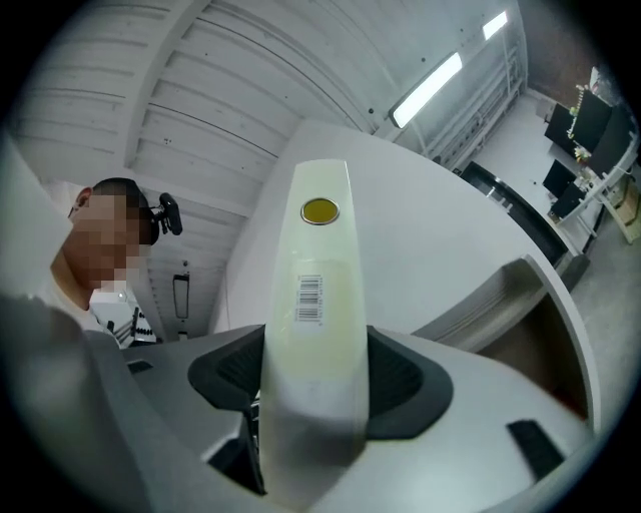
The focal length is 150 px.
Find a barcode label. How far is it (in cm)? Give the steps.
Pixel: (310, 313)
Endpoints: (296, 300), (323, 300)
Apparent size = 323 - 296 = 27 px
Actual size ~ 1.6 cm
Distance from the camera = focal length * actual size / apparent size = 150 * 1.6 / 27 = 8.9 cm
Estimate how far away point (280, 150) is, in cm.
125.8
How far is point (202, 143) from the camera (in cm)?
91.8
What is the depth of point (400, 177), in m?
0.414
